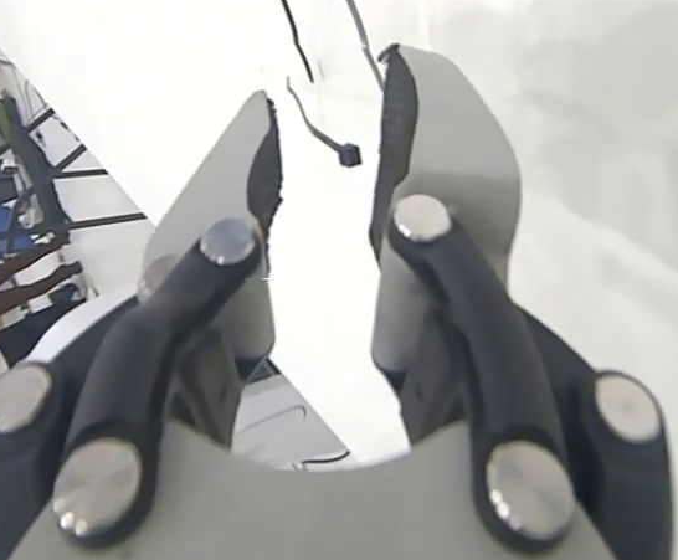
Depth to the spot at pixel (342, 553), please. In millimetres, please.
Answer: Approx. 63 millimetres.
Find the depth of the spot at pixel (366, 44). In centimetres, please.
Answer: Approx. 15.9 centimetres.
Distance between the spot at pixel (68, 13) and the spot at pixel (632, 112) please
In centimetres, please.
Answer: Approx. 43.3 centimetres.
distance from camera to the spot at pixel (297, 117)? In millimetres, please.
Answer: Approx. 211 millimetres.
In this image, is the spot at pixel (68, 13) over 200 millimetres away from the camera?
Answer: Yes.
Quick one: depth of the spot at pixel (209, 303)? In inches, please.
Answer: Approx. 3.2 inches.
